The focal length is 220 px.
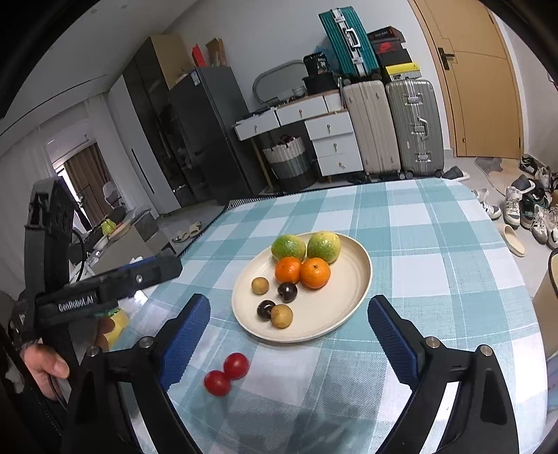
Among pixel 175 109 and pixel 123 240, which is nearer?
pixel 123 240

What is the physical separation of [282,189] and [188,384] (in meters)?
1.983

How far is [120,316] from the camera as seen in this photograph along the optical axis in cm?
46.1

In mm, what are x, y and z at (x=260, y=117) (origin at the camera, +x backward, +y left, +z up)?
(-1631, 252, 1081)

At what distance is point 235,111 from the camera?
198.8 centimetres

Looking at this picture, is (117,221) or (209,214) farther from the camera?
(209,214)

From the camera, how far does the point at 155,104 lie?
2034 millimetres

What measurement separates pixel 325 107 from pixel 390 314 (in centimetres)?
174.4

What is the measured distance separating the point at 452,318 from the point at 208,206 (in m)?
2.966

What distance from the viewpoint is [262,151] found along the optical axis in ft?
6.789

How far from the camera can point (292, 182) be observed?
193.6 centimetres

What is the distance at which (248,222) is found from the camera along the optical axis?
555 millimetres

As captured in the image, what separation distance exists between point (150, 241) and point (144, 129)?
216.5cm

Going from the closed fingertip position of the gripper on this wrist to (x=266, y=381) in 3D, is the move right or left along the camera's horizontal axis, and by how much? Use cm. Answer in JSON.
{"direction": "left", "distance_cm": 2.6}

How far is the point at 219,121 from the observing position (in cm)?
180.5

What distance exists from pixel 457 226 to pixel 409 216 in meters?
0.095

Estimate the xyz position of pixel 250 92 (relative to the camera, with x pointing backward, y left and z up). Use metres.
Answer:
(-2.053, 0.457, 1.757)

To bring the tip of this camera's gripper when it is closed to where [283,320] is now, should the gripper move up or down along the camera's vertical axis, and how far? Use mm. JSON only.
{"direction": "down", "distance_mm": 57}

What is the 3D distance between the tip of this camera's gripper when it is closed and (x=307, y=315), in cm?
14.1

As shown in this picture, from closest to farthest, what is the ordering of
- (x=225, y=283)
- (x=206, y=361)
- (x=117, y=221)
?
1. (x=206, y=361)
2. (x=225, y=283)
3. (x=117, y=221)

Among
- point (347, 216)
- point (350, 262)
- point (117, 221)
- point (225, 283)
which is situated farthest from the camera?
point (117, 221)

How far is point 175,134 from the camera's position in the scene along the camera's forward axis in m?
2.278

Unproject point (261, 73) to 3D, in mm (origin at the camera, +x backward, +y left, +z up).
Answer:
(-1858, 316, 1903)

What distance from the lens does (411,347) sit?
0.066 m

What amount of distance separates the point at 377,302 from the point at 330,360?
14.0 cm

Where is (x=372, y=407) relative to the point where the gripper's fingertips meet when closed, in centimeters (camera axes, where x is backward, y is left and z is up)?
(-1.4, -7.6, -11.7)
